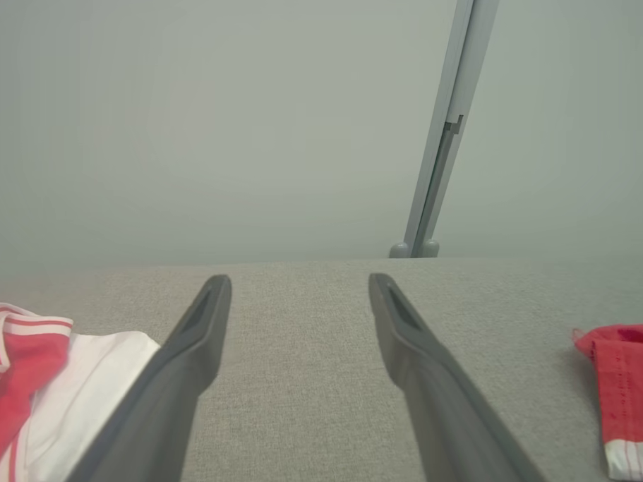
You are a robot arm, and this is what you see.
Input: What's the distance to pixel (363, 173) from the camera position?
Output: 65.2 centimetres
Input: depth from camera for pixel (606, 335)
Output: 26.8 centimetres
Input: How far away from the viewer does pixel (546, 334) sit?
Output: 31.8 centimetres
